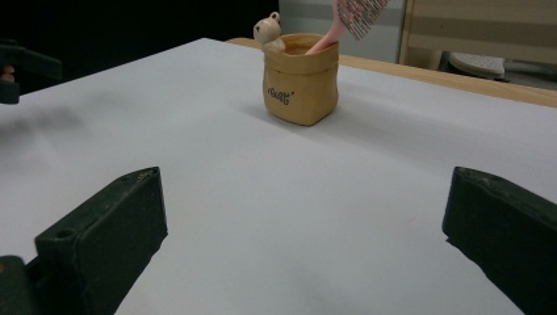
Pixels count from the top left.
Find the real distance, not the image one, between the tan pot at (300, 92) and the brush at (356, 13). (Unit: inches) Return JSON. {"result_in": 3.3}
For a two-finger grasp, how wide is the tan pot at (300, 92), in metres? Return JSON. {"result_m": 0.074}
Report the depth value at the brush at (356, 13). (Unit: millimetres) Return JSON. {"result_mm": 250}
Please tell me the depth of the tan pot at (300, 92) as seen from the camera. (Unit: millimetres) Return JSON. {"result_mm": 283}
